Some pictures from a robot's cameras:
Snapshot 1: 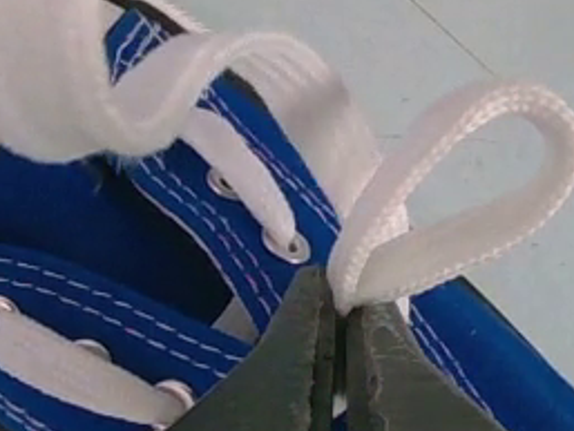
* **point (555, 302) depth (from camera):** 23 centimeters
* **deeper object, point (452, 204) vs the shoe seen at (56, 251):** point (452, 204)
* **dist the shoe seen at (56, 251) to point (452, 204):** 10 centimeters
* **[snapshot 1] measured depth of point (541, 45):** 24 centimeters
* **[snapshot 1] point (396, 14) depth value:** 23 centimeters
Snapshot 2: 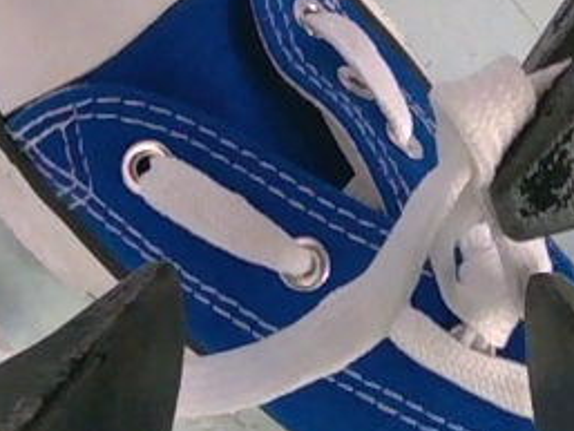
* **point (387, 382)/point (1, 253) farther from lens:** point (1, 253)
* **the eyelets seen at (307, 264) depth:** 17 centimeters
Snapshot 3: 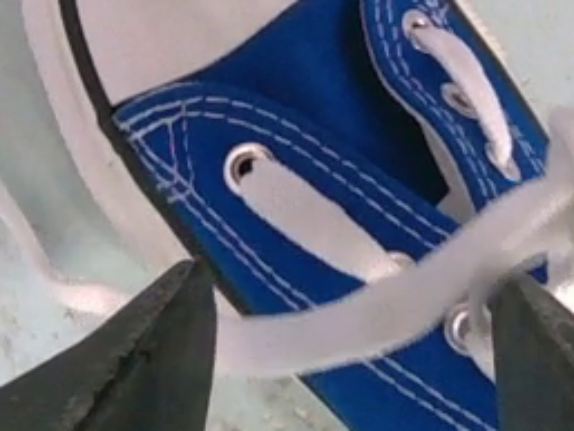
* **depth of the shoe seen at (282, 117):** 18 centimeters
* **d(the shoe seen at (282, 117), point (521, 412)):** 8 centimeters
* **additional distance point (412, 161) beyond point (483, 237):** 5 centimeters
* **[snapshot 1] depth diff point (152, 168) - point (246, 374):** 7 centimeters
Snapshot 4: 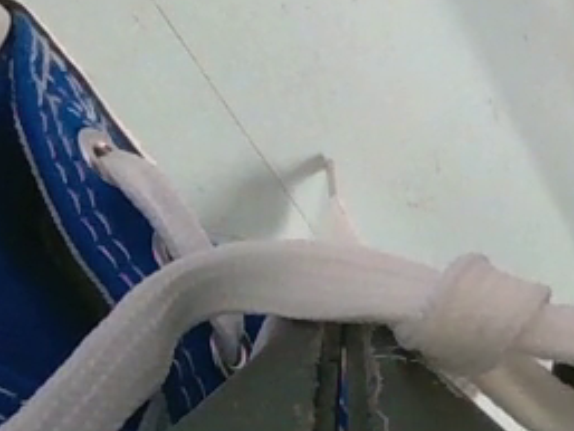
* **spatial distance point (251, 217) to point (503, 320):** 11 centimeters
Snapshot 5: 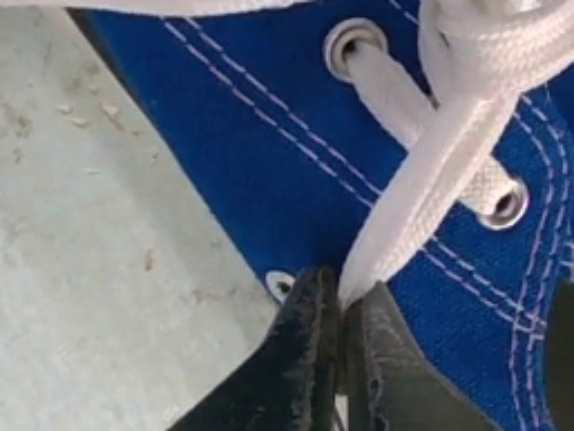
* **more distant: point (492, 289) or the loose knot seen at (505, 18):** point (492, 289)
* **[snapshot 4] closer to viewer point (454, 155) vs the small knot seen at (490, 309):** the small knot seen at (490, 309)
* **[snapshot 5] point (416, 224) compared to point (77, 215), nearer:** point (416, 224)
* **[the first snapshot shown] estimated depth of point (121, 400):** 16 centimeters
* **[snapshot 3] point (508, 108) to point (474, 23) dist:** 3 centimeters
